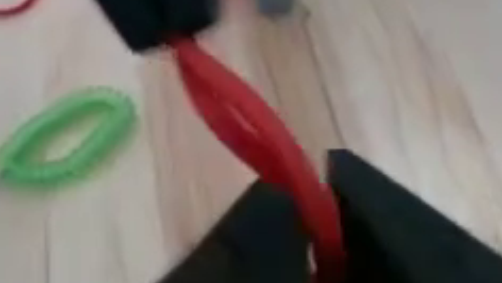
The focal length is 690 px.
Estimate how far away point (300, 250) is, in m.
0.072
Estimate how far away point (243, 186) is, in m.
0.271
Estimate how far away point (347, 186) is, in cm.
8.9
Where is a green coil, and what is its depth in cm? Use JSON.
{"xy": [22, 164], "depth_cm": 28.5}
